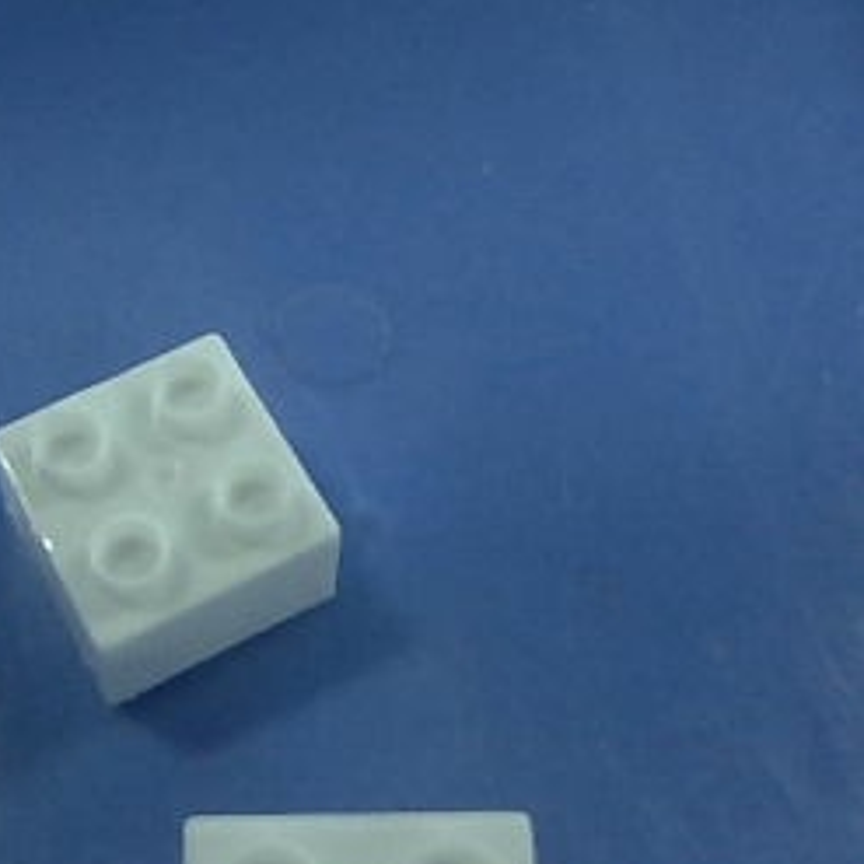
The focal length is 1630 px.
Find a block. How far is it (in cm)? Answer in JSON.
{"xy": [180, 533], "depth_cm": 19.0}
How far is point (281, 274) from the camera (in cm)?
23.3
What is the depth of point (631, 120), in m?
0.246
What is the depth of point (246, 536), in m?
0.190
